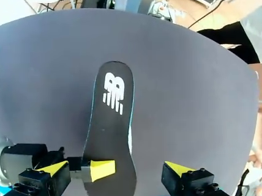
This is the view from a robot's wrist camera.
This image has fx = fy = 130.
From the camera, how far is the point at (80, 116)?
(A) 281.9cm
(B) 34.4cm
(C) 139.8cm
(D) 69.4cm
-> B
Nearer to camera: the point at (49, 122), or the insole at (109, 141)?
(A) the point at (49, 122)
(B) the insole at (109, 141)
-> B
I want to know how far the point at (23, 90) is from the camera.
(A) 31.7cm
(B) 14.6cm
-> A
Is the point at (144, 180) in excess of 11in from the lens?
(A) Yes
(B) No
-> A
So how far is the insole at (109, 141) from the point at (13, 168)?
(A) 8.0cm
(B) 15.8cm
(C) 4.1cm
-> B
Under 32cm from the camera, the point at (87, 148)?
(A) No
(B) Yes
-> B
